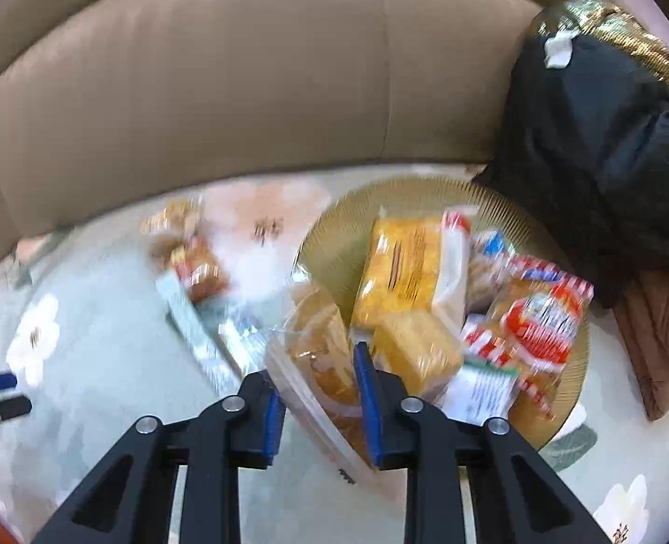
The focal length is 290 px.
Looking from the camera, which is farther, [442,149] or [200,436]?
[442,149]

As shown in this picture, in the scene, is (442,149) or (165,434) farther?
(442,149)

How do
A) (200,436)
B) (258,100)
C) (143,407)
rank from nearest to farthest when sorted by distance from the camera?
1. (200,436)
2. (143,407)
3. (258,100)

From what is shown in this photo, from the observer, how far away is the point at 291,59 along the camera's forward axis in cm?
26.6

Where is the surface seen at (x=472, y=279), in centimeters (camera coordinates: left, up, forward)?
(-12.1, -0.6, 23.4)

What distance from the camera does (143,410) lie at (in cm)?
20.5

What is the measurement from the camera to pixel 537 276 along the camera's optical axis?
0.188m

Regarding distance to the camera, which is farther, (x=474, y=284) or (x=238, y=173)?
(x=238, y=173)

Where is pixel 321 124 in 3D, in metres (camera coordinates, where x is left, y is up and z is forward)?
(0.015, 0.190, 0.337)

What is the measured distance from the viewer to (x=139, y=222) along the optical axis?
1.072ft

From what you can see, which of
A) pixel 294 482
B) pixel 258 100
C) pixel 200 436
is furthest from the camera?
pixel 258 100

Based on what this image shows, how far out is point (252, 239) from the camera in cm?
32.5

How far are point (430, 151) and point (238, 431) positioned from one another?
0.440m

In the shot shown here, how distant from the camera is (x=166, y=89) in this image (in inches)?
9.82

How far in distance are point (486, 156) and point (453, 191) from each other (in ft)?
0.743

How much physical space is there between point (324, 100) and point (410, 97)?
11.6 cm

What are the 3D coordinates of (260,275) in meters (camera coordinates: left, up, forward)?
(0.077, -0.004, 0.296)

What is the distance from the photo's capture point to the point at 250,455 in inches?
2.44

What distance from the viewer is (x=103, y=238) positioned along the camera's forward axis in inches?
12.55

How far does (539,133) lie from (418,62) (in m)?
0.174

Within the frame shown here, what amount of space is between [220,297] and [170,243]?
82mm

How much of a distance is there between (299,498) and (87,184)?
470 millimetres

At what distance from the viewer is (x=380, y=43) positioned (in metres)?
0.268
